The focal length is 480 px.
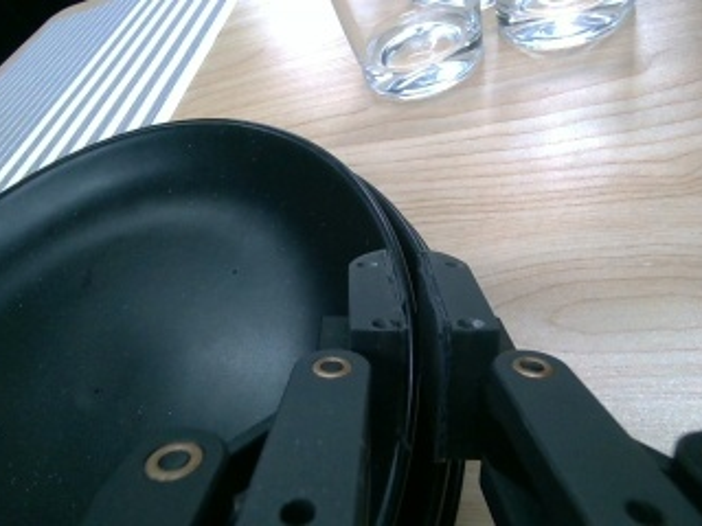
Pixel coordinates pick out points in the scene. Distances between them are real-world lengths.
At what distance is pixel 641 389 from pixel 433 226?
8.9 centimetres

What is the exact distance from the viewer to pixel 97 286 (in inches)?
7.59

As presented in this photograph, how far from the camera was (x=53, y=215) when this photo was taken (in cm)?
20.3

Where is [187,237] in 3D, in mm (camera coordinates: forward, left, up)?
(190, 64, 10)

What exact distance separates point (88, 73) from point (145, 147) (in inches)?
11.72

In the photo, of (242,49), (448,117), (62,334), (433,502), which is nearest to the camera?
(433,502)

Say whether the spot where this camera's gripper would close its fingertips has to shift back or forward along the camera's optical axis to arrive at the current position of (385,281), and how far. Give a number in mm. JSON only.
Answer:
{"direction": "back", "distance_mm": 20}

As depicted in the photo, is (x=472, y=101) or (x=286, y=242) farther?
(x=472, y=101)

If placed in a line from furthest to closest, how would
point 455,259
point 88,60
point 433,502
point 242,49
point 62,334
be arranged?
point 88,60 → point 242,49 → point 62,334 → point 455,259 → point 433,502

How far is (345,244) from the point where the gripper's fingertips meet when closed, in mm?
38

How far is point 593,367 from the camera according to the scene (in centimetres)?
13.4

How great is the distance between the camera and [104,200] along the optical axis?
0.204 metres

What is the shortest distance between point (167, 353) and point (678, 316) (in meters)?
0.164

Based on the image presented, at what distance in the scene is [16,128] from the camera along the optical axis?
15.92 inches

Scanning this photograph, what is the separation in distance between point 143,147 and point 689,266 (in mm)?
202

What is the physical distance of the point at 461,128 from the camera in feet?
0.700

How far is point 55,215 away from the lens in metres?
0.203

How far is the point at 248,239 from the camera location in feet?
0.587

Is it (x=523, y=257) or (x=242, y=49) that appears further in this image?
(x=242, y=49)

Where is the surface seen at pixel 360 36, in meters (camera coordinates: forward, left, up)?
(0.220, -0.005, 0.105)

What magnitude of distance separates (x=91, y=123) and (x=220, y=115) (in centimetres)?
12.6

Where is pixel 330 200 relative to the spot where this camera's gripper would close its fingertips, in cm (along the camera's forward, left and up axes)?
(4.0, 1.9, 2.6)

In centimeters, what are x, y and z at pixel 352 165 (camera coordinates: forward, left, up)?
(22.4, -0.1, 4.6)

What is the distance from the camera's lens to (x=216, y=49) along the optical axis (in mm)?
363

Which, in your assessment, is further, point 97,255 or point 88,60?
point 88,60

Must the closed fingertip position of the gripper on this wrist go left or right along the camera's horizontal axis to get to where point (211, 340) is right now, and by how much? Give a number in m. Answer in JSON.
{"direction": "left", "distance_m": 0.060}

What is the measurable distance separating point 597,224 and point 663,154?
0.129 feet
